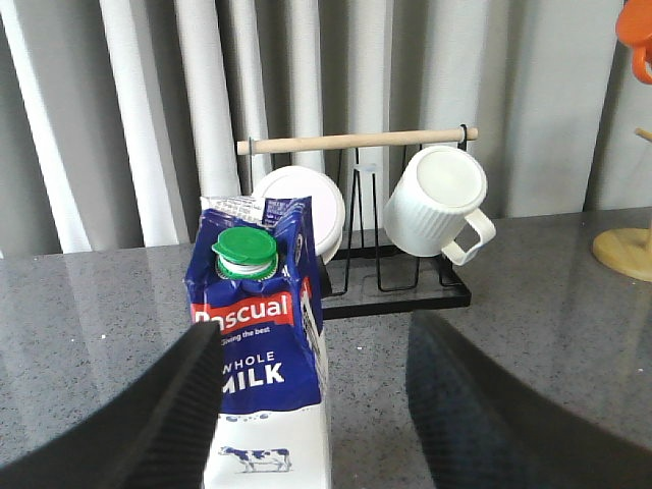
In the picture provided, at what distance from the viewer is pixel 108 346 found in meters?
0.49

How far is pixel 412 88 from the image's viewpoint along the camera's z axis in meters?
0.66

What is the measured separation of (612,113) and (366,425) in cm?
54.5

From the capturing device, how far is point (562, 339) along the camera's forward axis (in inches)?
18.69

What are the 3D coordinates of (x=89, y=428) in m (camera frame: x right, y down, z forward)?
(-0.033, 0.029, 0.071)

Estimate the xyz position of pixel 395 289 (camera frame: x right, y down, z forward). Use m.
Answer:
(0.075, 0.071, 0.543)

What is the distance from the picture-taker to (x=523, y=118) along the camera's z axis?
0.67 metres

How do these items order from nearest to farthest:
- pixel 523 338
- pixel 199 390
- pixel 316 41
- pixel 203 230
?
pixel 199 390 → pixel 203 230 → pixel 523 338 → pixel 316 41

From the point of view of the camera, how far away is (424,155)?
0.46 m

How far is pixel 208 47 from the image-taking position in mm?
566

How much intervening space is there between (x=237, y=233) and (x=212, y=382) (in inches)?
6.21

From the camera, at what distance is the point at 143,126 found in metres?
0.61

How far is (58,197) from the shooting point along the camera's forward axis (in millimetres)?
638

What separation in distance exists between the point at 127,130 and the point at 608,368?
1.869ft

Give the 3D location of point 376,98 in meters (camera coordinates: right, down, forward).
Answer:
(0.062, -0.156, 0.623)

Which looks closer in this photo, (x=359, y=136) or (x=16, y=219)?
(x=359, y=136)

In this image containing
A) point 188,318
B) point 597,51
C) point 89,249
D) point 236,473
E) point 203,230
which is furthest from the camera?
point 89,249

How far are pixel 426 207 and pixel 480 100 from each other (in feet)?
0.85

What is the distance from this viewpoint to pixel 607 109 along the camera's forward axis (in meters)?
0.67

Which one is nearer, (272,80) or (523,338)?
(523,338)

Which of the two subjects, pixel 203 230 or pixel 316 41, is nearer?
pixel 203 230

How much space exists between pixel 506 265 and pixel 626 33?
270 mm

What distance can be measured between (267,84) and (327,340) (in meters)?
0.32
